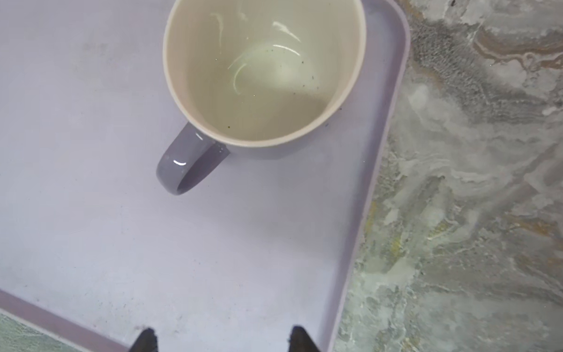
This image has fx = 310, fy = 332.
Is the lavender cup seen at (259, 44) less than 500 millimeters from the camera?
yes

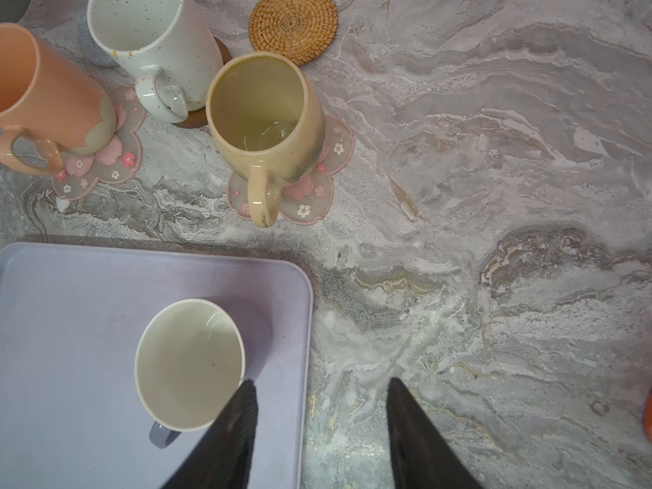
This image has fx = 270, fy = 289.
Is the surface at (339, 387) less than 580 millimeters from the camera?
yes

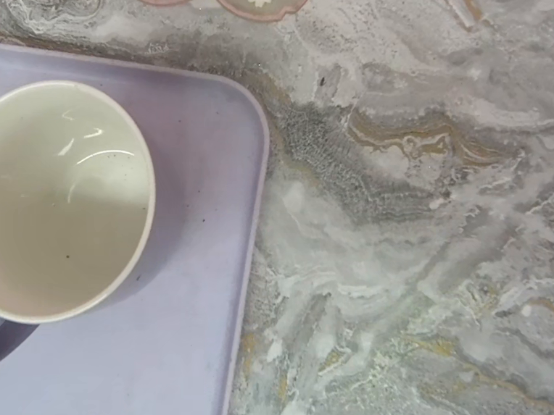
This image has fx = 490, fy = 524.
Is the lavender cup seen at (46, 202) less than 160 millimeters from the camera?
no

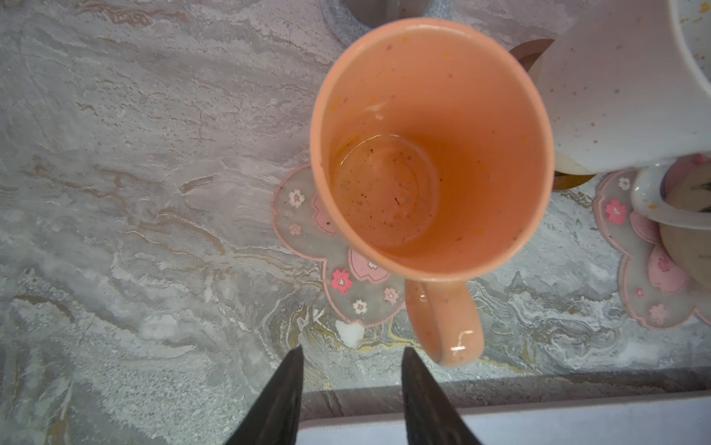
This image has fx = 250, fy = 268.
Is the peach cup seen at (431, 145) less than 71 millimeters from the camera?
no

